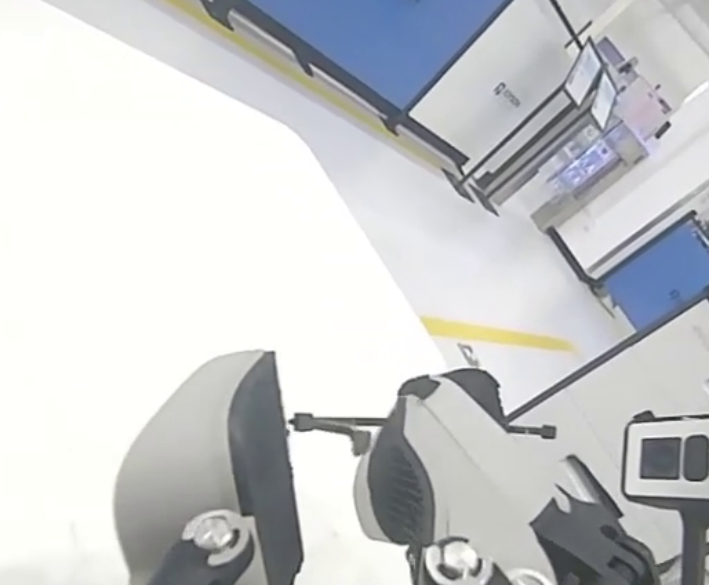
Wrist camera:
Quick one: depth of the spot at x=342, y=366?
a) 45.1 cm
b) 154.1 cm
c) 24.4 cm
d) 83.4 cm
a) 45.1 cm
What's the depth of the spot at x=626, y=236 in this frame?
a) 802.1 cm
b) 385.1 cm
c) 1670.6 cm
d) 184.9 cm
b) 385.1 cm
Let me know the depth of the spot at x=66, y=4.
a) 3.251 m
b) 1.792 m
b) 1.792 m
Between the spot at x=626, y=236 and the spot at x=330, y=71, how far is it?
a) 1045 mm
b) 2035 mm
b) 2035 mm
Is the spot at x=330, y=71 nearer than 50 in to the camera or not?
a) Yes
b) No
b) No
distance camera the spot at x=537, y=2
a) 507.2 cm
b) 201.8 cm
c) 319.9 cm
c) 319.9 cm
